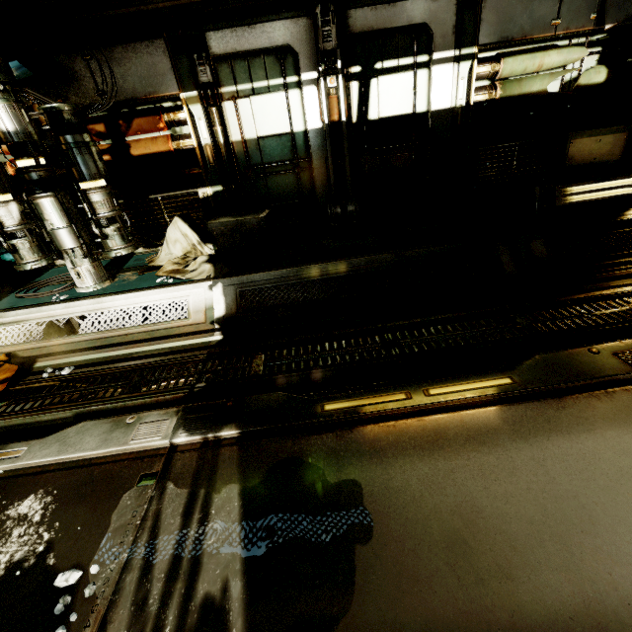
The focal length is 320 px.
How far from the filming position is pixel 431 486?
174cm

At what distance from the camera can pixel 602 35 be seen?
176 inches

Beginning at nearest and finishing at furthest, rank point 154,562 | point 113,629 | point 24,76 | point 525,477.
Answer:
point 113,629, point 154,562, point 525,477, point 24,76

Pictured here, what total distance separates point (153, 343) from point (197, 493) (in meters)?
2.11

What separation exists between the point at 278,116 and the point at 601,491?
16.9 feet

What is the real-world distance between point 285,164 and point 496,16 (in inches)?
130

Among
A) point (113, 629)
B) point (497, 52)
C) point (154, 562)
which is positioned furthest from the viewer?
point (497, 52)

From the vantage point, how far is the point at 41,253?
3.84m

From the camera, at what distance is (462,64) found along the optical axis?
14.3ft

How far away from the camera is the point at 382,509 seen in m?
1.67

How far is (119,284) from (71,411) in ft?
6.12

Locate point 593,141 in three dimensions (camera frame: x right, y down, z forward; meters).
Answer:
(3.59, -2.25, 4.09)

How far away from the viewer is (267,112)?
4492 mm

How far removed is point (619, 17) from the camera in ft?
13.8

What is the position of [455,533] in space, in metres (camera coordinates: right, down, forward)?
(0.68, 1.05, 1.53)

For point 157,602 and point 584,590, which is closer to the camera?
point 584,590

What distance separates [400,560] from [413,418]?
0.86 meters

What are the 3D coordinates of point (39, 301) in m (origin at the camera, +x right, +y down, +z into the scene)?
(-3.40, -0.18, 3.88)

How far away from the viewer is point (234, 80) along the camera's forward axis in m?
4.29

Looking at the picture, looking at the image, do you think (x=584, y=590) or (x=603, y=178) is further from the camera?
(x=603, y=178)

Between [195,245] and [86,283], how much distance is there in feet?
4.65

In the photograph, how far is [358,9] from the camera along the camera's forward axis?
4.00 meters

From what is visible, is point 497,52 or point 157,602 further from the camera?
point 497,52
